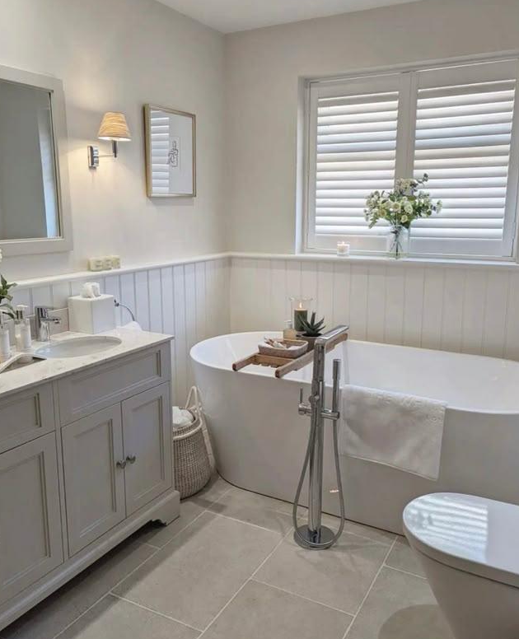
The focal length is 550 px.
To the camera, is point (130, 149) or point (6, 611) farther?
point (130, 149)

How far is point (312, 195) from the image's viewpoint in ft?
10.2

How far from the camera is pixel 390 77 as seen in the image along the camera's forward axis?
108 inches

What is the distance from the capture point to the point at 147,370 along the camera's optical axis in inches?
82.8

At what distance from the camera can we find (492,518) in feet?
4.11

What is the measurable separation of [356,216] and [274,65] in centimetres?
96

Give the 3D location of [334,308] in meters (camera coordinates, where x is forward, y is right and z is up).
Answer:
(3.03, 0.41, 0.06)

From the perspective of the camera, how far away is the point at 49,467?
173 cm

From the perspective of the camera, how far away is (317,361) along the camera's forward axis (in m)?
1.94

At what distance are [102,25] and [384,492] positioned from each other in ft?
7.54

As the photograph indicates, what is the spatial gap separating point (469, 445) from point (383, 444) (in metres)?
0.31

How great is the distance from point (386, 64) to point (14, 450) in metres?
2.37

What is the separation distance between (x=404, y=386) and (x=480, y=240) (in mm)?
1202

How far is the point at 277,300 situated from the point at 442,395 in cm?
107

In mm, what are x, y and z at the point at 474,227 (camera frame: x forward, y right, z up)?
(1790, 694, 297)

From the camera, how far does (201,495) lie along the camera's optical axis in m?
2.51

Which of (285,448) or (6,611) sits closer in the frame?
(6,611)

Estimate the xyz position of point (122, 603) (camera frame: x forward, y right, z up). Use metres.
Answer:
(1.84, -0.46, -0.95)

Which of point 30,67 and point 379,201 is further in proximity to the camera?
point 379,201

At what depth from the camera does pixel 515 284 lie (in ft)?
3.81

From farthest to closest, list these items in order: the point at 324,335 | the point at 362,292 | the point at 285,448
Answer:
the point at 362,292
the point at 285,448
the point at 324,335

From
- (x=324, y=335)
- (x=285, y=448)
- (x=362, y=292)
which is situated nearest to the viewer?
(x=324, y=335)

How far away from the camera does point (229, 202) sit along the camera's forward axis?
131 inches
